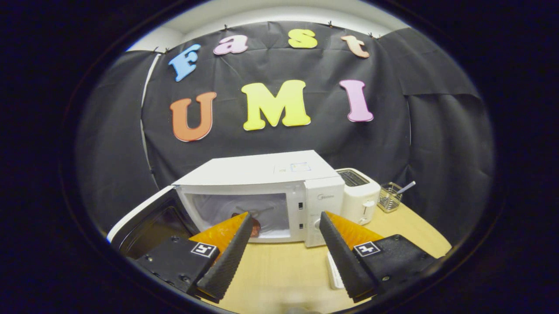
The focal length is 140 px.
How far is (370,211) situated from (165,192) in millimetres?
573

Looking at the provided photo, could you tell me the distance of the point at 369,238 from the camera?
75mm

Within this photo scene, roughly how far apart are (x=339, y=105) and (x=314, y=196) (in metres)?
0.650

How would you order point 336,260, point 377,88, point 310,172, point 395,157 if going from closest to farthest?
point 336,260 < point 310,172 < point 377,88 < point 395,157

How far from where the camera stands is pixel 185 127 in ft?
2.178

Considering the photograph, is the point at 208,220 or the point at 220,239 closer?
the point at 220,239

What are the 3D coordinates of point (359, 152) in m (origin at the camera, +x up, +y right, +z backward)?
(0.052, 0.460, -0.726)

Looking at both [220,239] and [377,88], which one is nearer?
[220,239]

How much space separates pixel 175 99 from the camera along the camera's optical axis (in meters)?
0.609

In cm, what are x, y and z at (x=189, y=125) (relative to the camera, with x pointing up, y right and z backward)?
(23.6, -54.1, -66.6)

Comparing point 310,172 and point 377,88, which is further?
point 377,88

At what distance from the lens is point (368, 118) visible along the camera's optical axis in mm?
672

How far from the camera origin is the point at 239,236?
0.323 feet

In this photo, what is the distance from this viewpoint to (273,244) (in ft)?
1.170

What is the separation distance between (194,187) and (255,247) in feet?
0.897

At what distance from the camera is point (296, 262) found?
276 mm

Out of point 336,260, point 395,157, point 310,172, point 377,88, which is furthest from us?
point 395,157

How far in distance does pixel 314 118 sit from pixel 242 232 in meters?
0.715

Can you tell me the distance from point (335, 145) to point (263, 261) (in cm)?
69.2

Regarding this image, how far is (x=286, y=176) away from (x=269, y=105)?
54.8 cm

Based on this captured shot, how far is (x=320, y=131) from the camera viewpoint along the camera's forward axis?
2.329ft

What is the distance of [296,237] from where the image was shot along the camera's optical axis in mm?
338

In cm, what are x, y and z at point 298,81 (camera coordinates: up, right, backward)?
(50.7, 9.3, -66.2)
